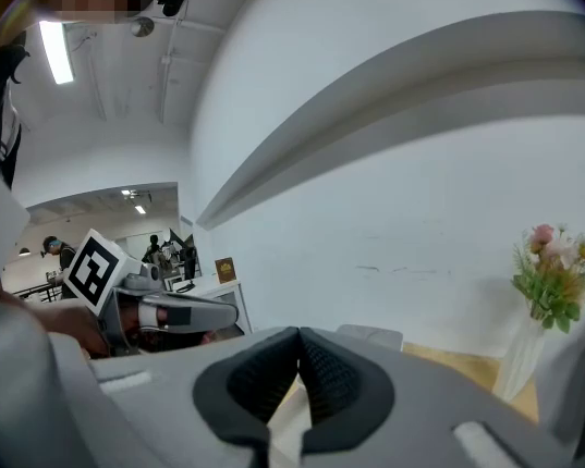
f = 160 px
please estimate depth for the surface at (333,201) 58.4 cm
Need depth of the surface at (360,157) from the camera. 48.5 cm
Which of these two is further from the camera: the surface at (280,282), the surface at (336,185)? the surface at (280,282)
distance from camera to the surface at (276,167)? 83.0 cm
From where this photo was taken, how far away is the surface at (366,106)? 42.5 cm
